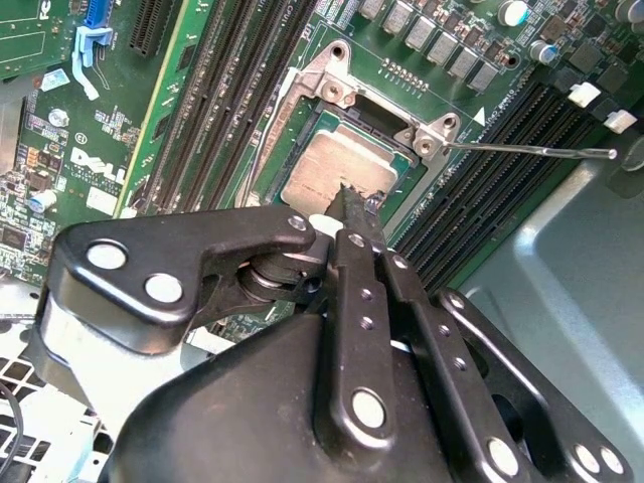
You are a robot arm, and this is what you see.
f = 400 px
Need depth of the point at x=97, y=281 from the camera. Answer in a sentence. The distance between the camera and the point at x=97, y=281 comes out to 63 millimetres.
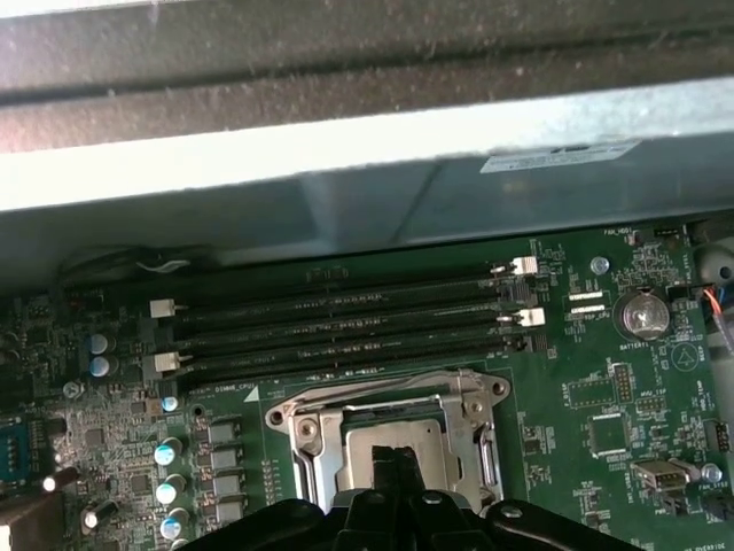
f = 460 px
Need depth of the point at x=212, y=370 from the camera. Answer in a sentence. The distance between the camera and the point at x=212, y=370 comes out to 187 millimetres.
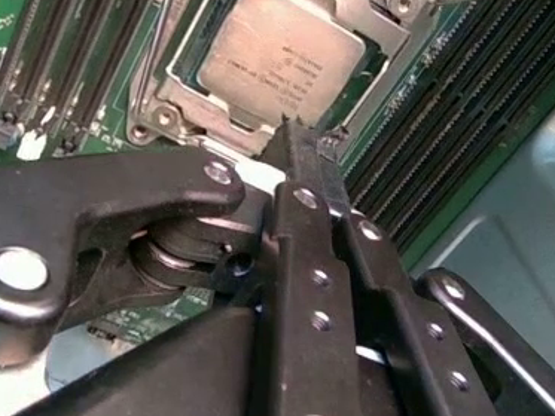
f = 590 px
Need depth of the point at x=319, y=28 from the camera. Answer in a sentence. The distance between the camera and the point at x=319, y=28 comes out to 178 millimetres.
